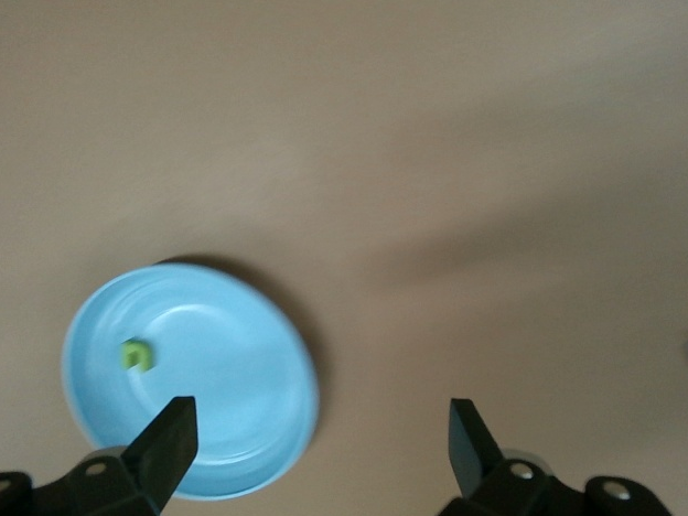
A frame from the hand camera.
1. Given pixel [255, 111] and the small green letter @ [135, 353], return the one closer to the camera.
Looks like pixel [255, 111].
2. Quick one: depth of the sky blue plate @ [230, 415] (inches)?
The depth is 13.8in.
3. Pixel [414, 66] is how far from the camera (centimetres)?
Approximately 27.8cm.
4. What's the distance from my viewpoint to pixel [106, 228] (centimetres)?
Close to 33.0cm.
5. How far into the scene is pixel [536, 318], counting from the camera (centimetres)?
It's roughly 30.7cm from the lens.
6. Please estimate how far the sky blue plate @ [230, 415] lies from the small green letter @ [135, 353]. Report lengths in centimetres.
Estimated: 9.2cm.
